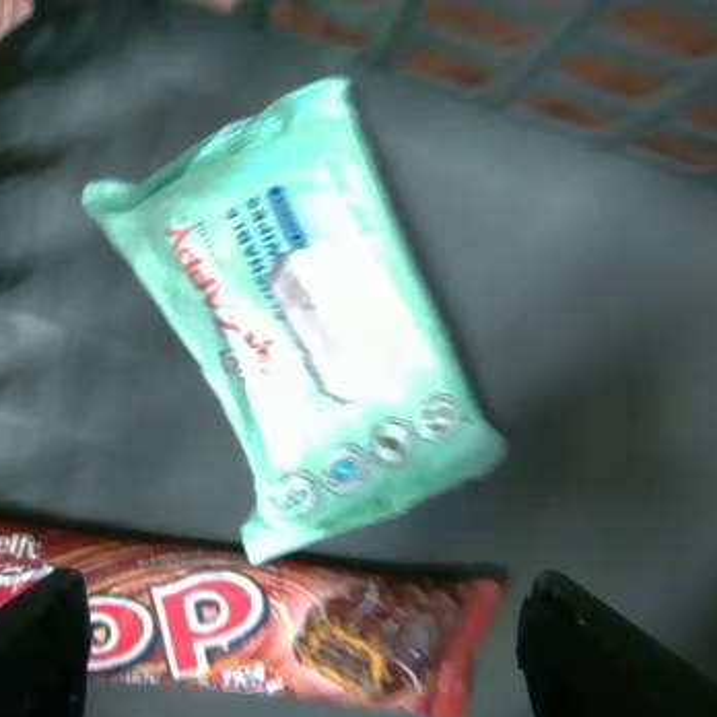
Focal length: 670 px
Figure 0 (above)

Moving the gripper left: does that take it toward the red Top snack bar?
no
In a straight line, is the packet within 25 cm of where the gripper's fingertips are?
yes
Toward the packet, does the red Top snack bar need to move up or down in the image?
up
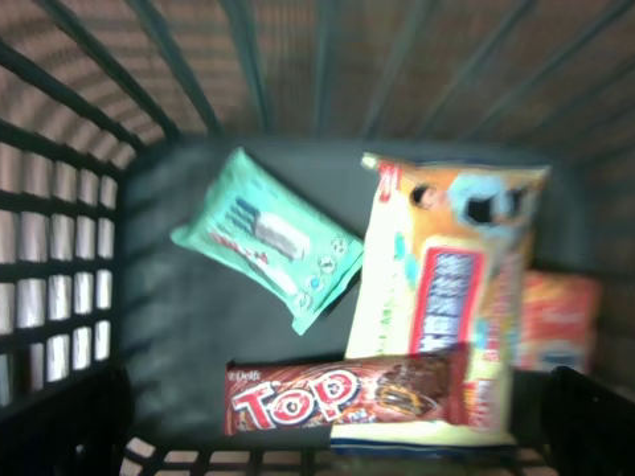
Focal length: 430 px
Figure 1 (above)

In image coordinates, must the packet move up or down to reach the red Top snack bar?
down
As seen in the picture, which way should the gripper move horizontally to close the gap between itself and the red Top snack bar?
right
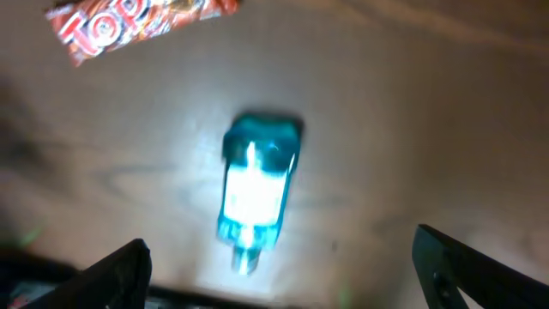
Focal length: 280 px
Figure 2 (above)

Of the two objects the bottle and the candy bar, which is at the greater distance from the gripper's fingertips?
the candy bar
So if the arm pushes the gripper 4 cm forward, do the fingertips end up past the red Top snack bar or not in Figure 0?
no
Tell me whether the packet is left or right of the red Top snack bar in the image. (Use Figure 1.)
left
